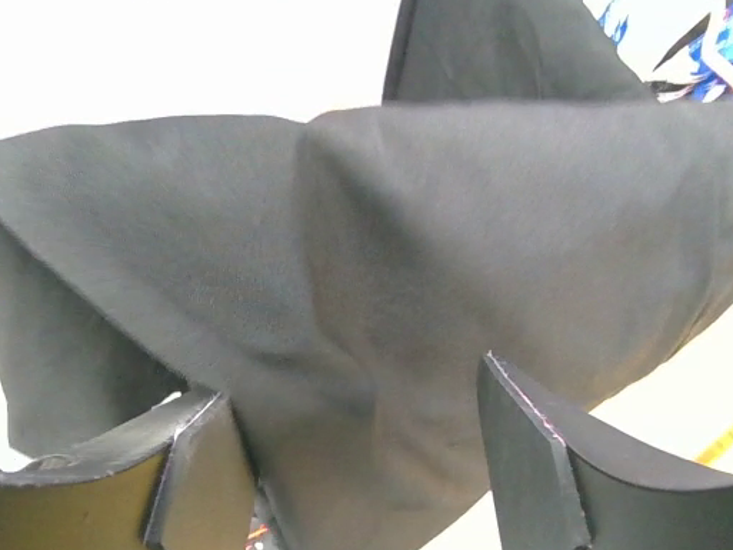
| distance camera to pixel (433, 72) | 41.6 cm |
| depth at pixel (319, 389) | 12.9 cm |
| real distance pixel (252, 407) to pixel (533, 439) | 6.0 cm |
